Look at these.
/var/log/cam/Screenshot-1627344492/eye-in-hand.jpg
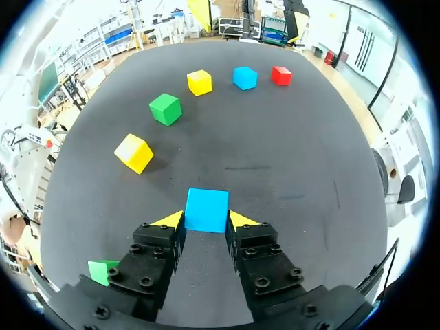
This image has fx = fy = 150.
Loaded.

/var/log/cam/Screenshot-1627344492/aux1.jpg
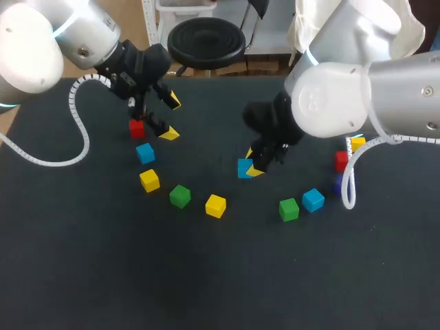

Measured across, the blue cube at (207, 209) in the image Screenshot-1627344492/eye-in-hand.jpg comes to 3.0 cm.
